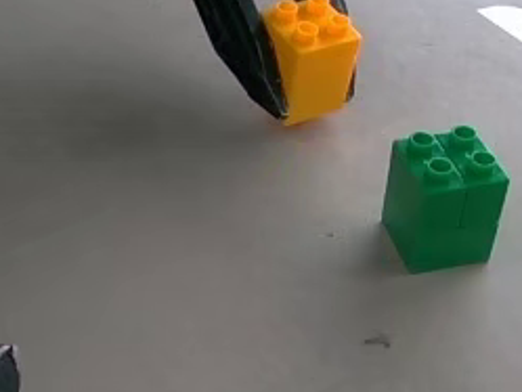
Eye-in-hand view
Input: Does the green cube at x=445, y=181 fit in 1 in of space side to side? Return a boolean.
Output: False
